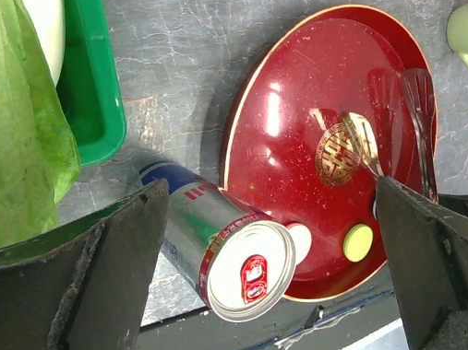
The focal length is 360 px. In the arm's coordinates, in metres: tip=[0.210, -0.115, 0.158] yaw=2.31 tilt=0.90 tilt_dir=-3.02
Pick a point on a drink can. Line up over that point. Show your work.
Drink can: pixel (234, 254)
Going straight down, the gripper lands at: (153, 137)
Gap right in the picture ≈ -0.006 m, after correcting for the viewing angle (in raw pixels, the point is right of the landing spot)
Gap up in the picture ≈ -0.036 m
Picture right, in the arm's axes = (cos(yaw), sin(yaw)) = (cos(2.31), sin(2.31)) = (-0.674, 0.739)
Picture up, in the arm's axes = (-sin(yaw), cos(yaw)) = (-0.739, -0.674)
Move = gap right × picture right + gap up × picture up = -0.006 × (-0.674, 0.739) + (-0.036) × (-0.739, -0.674) = (0.031, 0.020) m
Target = tip + move = (0.210, -0.115) + (0.031, 0.020) = (0.241, -0.095) m
Distance to move = √(0.031² + 0.020²) = 0.037 m
Lined up to begin with (within 0.02 m)? 0.037 ≥ 0.02, so no
